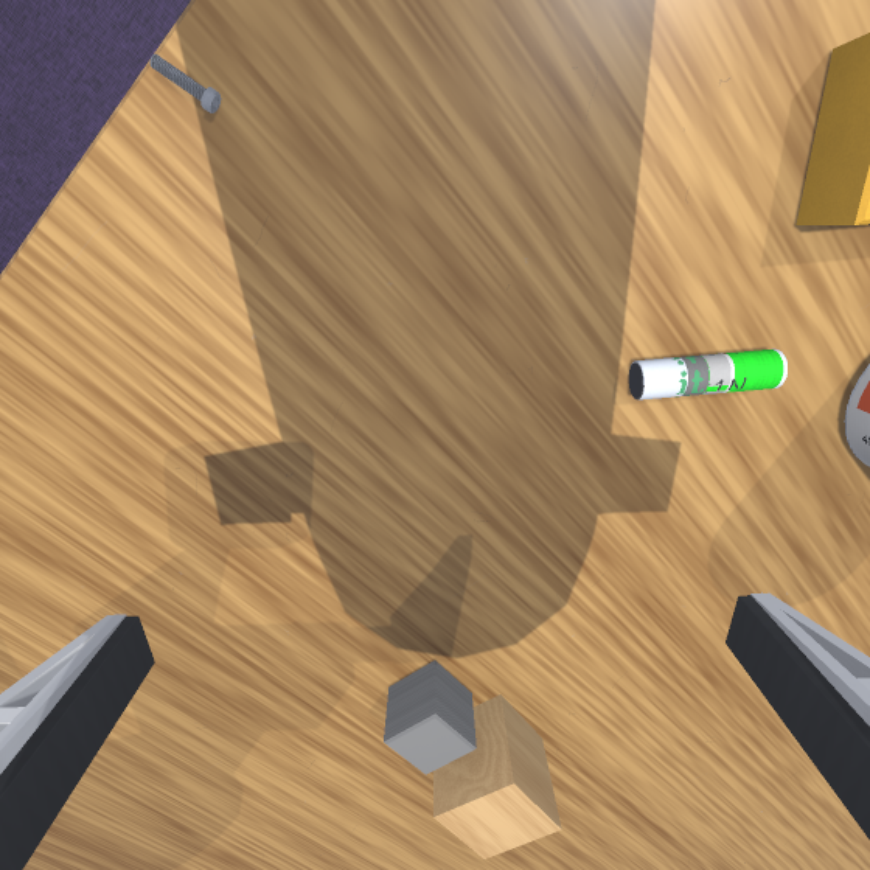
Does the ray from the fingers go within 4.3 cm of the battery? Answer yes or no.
No
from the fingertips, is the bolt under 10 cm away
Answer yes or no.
No
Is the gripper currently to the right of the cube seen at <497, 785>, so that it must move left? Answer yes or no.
No
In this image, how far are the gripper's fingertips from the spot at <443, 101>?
Approx. 14.9 cm
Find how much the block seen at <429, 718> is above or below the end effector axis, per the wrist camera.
Down by 13.6 cm
